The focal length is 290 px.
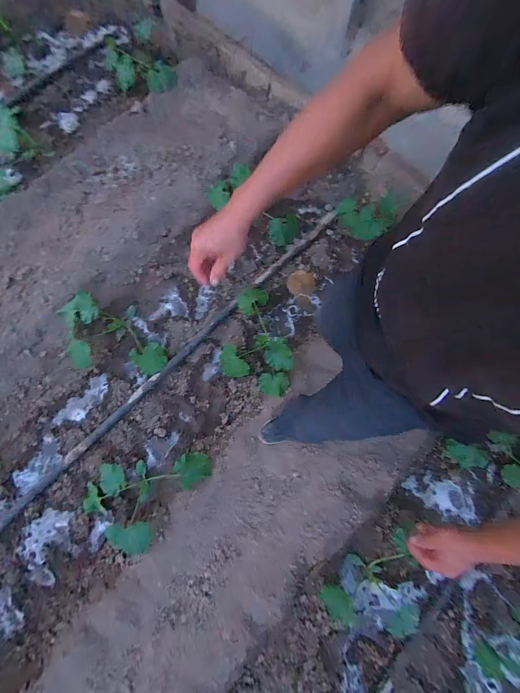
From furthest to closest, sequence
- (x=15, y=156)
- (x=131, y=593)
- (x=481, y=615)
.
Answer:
1. (x=15, y=156)
2. (x=481, y=615)
3. (x=131, y=593)

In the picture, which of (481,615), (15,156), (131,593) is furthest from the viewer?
(15,156)

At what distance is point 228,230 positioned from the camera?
0.43m

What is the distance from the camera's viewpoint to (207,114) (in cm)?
157.6

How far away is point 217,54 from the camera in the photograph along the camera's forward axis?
1.64 m

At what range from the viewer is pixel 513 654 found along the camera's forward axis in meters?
1.14

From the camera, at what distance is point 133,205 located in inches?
55.58

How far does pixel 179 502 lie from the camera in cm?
117.2

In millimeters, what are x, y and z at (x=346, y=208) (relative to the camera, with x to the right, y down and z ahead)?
(448, -710, 1484)

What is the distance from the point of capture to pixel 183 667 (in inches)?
40.96

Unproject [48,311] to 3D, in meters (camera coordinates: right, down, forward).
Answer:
(-0.937, -0.156, 1.279)

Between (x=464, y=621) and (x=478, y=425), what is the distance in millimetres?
1324

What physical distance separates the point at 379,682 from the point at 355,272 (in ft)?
5.63

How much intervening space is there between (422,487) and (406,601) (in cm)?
44.6

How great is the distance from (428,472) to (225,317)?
1.17m

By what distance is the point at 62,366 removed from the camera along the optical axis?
1297 mm

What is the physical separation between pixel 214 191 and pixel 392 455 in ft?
4.98

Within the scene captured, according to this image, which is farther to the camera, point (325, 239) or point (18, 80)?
point (18, 80)

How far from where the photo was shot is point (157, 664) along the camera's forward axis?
1.04 m

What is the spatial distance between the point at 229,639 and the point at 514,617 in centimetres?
119.3

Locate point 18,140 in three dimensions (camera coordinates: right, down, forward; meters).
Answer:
(-1.305, -1.114, 1.560)

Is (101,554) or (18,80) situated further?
(18,80)
